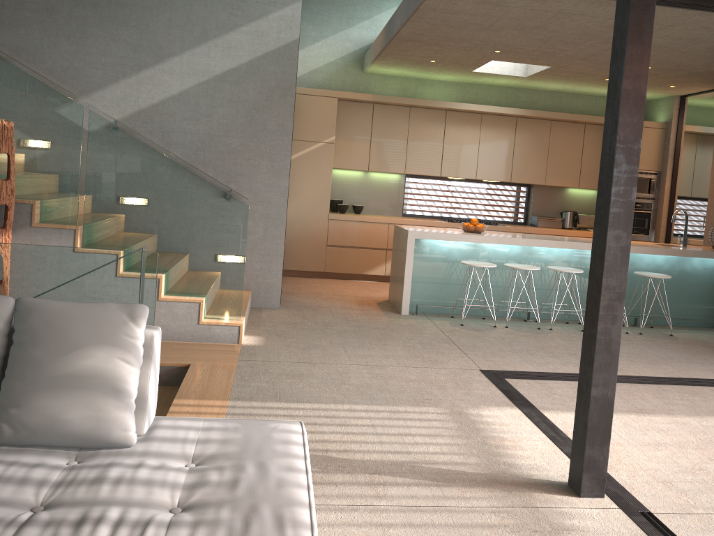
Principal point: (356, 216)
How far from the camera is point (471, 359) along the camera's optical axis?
505 centimetres

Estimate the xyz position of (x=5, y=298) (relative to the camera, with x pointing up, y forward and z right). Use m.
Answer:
(-0.29, 2.20, -1.25)

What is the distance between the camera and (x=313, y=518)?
5.84ft

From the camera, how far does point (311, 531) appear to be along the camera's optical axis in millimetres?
1719

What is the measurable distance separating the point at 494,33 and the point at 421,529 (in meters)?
4.94

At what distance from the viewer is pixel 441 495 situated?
2.77m

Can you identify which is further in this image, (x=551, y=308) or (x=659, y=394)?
(x=551, y=308)

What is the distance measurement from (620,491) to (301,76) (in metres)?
7.11

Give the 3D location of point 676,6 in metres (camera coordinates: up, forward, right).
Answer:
(1.61, 4.75, 2.46)

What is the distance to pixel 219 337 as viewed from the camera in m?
4.92

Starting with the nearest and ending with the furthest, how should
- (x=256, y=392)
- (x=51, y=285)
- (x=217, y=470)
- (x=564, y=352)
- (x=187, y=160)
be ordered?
(x=217, y=470) < (x=51, y=285) < (x=256, y=392) < (x=564, y=352) < (x=187, y=160)

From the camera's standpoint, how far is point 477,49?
6.93m

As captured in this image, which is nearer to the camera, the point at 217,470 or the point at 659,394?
the point at 217,470

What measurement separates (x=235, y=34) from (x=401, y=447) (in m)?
4.43

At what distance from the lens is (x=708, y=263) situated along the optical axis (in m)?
7.13

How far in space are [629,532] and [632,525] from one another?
7cm

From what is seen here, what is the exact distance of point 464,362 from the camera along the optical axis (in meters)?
4.93

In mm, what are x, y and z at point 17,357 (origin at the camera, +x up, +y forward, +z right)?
(-488, 2129, -1172)

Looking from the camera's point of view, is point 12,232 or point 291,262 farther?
point 291,262

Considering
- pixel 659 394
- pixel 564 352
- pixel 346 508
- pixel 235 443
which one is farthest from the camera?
pixel 564 352

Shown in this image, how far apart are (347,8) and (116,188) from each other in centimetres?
523

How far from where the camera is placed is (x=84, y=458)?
2081 millimetres

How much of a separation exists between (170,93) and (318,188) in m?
2.77
